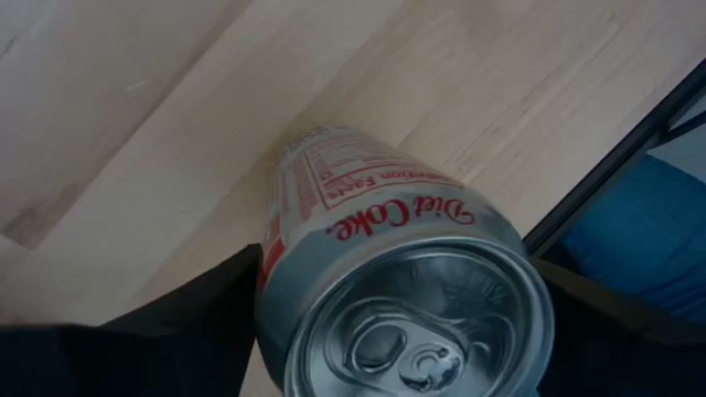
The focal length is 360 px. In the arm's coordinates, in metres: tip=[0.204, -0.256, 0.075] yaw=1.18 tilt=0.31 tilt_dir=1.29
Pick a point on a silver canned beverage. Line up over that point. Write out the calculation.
Silver canned beverage: pixel (403, 310)
Where the gripper would land: (388, 264)
Gap right in the picture ≈ -0.013 m (measured parallel to the ground, though from here the point appears right of the landing spot)
Gap up in the picture ≈ 0.012 m (measured parallel to the ground, though from here the point appears below the landing spot)
Picture right, in the arm's axes = (cos(yaw), sin(yaw)) = (cos(1.18), sin(1.18)) = (0.381, 0.925)
Picture up, in the arm's axes = (-sin(yaw), cos(yaw)) = (-0.925, 0.381)
Move = gap right · picture right + gap up · picture up = -0.013 · (0.381, 0.925) + 0.012 · (-0.925, 0.381) = (-0.016, -0.007) m
Goal = tip + move = (0.204, -0.256) + (-0.016, -0.007) = (0.188, -0.263) m
Distance to move = √((-0.016)² + (-0.007)²) = 0.017 m
Lined up before moving (within 0.02 m)? 0.017 < 0.02, so yes
